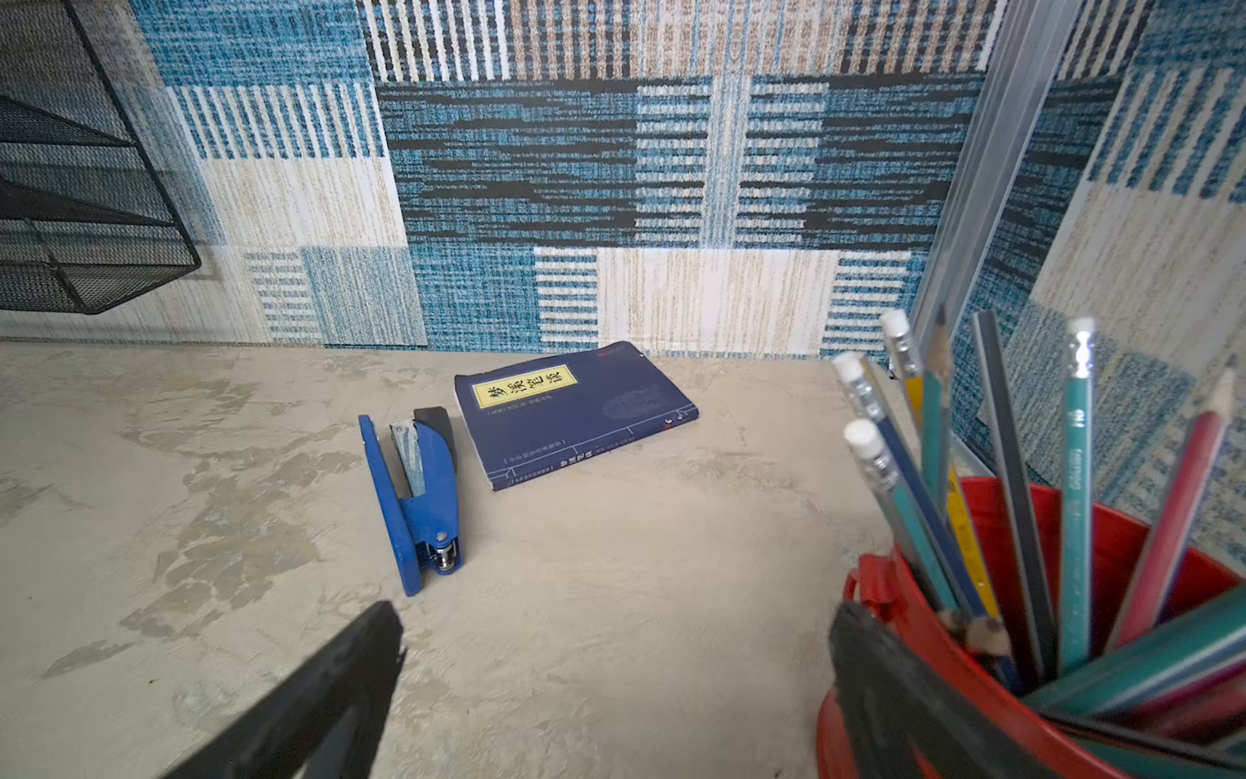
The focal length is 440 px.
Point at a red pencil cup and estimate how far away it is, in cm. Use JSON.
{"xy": [1062, 750], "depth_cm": 9.0}
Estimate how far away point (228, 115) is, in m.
0.438
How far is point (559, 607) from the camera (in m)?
0.243
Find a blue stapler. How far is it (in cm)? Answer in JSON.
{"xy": [422, 517], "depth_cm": 26.0}
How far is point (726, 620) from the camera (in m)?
0.236
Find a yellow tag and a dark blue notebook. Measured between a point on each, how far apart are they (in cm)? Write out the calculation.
Yellow tag: at (513, 387), depth ≈ 40.2 cm
Dark blue notebook: at (551, 412), depth ≈ 37.6 cm
Difference in the image plane ≈ 4.4 cm
Depth difference = 40.2 - 37.6 = 2.6 cm
Straight-line distance = sqrt(difference in the image plane^2 + depth difference^2) = sqrt(4.4^2 + 2.6^2) = 5.1 cm
